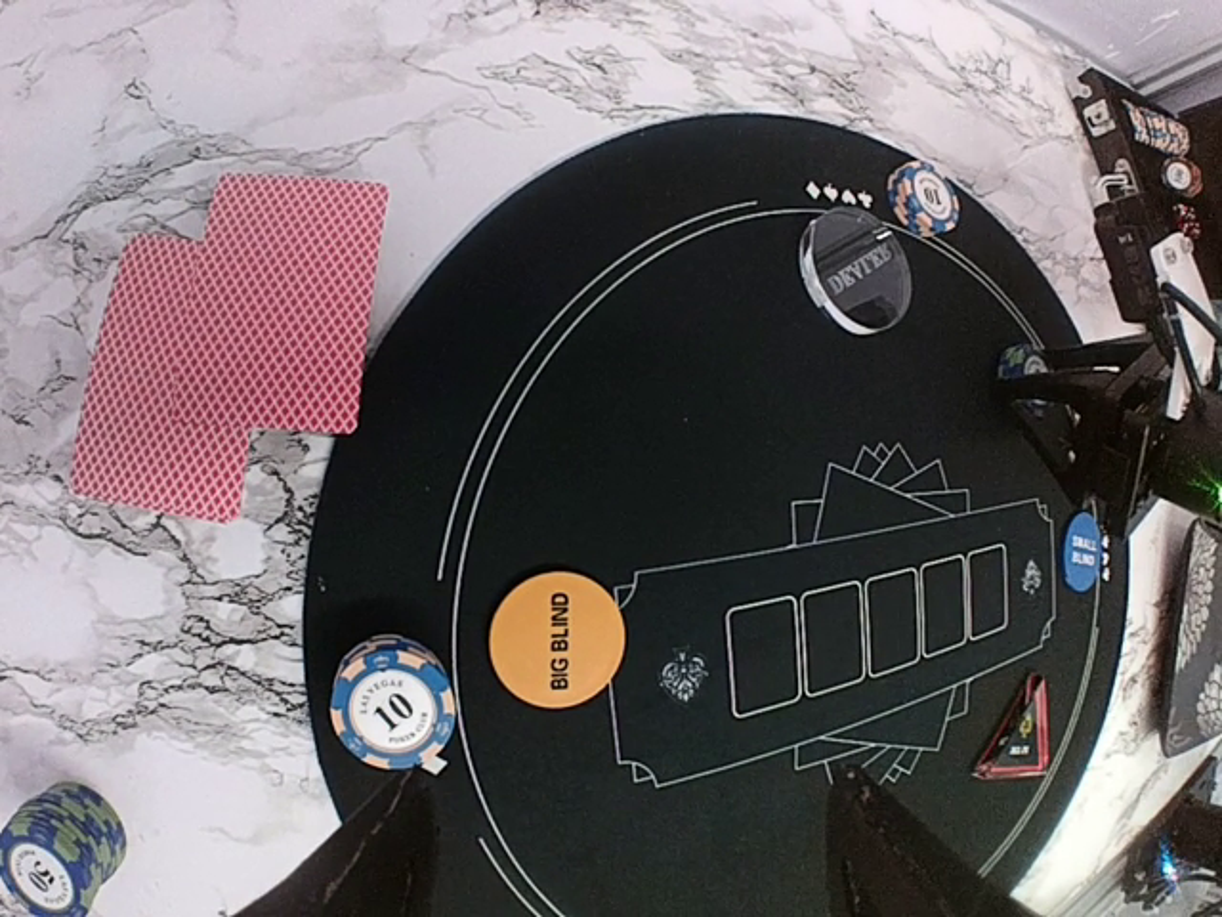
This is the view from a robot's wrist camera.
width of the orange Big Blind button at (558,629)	4.9 centimeters
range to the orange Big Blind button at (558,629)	22.1 centimeters
